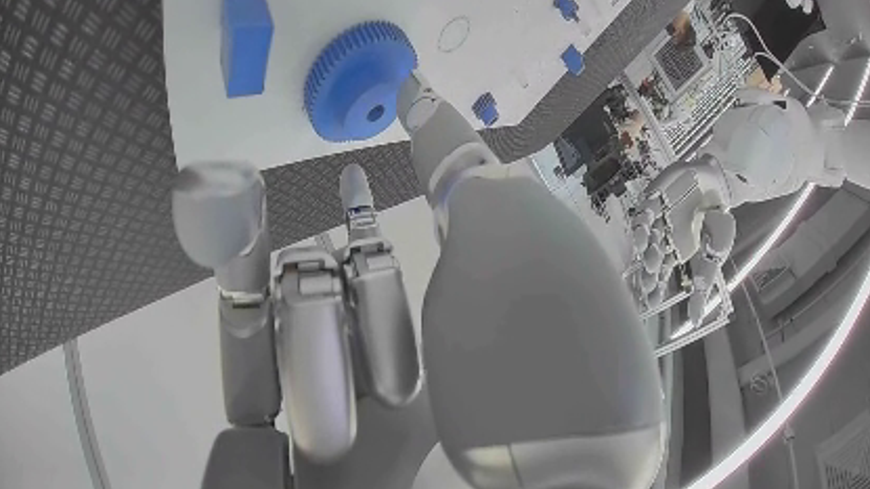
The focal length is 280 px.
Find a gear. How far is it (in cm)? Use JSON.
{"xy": [361, 80], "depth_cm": 11.9}
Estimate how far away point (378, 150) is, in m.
0.223
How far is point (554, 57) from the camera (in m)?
0.273
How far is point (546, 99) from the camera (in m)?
0.380
